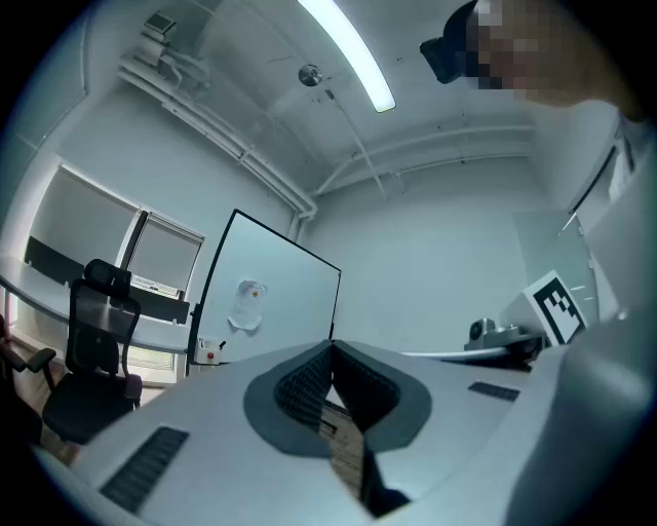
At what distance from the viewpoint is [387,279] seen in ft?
5.84

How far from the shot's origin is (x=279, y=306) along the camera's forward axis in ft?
3.47

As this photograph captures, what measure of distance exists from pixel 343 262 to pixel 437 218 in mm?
1392

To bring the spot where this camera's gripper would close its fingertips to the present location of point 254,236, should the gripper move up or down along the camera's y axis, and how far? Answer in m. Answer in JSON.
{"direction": "up", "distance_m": 0.225}

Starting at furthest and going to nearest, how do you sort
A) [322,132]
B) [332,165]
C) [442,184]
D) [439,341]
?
[332,165], [322,132], [442,184], [439,341]

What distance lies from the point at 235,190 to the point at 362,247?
1.96 meters

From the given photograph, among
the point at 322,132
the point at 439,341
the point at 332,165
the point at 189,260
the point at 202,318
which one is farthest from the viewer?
the point at 332,165

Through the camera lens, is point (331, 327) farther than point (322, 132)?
No

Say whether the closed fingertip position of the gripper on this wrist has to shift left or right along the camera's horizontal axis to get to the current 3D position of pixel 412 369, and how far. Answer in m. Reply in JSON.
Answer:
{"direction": "right", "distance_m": 0.033}

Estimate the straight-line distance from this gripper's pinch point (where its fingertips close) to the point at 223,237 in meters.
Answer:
0.92

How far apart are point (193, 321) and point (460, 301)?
2104 mm

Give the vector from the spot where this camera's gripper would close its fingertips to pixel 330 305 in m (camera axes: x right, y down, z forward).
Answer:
(-0.008, 0.374, 1.433)

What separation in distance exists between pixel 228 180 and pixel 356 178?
1.99m

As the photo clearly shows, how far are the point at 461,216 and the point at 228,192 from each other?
299.0 cm

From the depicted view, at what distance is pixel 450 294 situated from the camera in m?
1.35

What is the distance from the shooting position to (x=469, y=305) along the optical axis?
3.923ft

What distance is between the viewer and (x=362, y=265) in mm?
2028

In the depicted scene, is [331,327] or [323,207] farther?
[323,207]

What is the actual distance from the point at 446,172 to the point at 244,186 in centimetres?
297.8

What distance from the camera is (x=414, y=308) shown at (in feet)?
4.93

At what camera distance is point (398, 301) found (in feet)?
5.31

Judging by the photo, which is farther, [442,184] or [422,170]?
[422,170]

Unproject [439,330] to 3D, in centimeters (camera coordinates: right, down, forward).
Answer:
(108.8, 66.1, 128.1)

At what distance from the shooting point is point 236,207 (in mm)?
1876

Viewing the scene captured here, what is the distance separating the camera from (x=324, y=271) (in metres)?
1.50

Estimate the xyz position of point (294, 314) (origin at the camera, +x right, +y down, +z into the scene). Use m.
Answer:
(-0.280, 0.400, 1.161)

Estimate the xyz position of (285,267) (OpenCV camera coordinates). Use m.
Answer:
(-0.326, 0.029, 1.120)
